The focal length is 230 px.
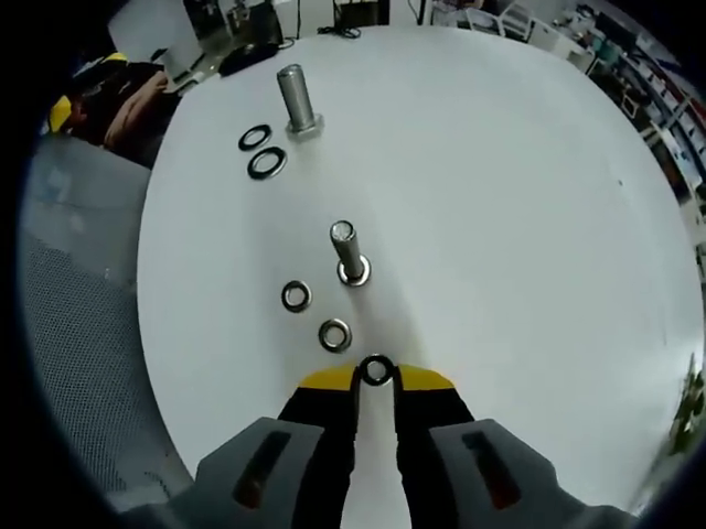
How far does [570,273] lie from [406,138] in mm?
176

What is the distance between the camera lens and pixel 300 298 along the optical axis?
136mm

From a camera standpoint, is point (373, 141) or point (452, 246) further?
point (373, 141)

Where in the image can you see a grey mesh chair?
(77, 363)

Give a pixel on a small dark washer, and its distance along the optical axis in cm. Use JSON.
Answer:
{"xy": [375, 371], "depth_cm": 12.2}

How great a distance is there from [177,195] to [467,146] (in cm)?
27.8

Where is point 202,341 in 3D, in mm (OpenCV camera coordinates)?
(-118, 55, 128)

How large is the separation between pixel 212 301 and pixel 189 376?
0.064 metres

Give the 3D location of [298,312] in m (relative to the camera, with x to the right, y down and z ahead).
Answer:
(-0.043, 0.029, 0.133)

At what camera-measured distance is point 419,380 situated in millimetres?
88

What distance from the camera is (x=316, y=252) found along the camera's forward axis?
0.144m

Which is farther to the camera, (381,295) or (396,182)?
(396,182)

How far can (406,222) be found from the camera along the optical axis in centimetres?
14.9

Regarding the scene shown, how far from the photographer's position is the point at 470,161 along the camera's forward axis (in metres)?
0.165

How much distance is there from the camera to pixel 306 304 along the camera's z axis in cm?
13.5

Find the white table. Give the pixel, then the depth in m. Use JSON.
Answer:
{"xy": [520, 222], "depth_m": 0.149}

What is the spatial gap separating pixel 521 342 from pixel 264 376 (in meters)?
0.165

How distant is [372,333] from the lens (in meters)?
0.129

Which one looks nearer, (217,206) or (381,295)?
(381,295)

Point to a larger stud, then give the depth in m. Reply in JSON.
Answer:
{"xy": [295, 100], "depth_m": 0.138}

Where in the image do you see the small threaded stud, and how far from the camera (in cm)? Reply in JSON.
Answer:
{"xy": [351, 252], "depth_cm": 9.6}

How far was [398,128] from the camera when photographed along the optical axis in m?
0.176
